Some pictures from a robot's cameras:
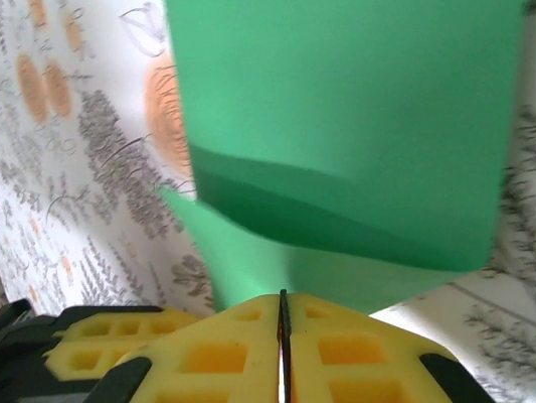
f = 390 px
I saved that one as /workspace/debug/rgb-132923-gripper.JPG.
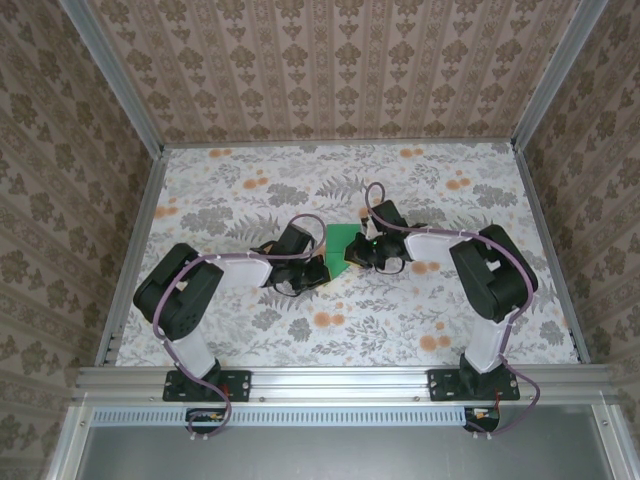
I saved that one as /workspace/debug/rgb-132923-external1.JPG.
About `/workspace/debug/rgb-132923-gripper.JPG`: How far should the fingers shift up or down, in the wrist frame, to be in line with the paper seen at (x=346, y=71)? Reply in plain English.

Nudge it 2.1 inches up.

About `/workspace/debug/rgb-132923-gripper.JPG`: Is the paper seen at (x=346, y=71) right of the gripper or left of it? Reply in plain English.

I'm going with right.

